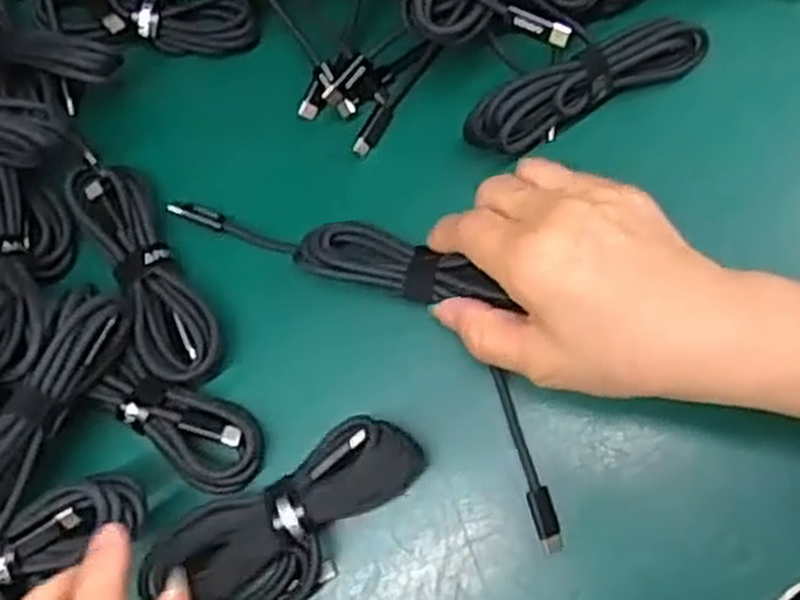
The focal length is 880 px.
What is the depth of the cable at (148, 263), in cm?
38.9
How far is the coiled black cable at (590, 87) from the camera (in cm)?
39.1
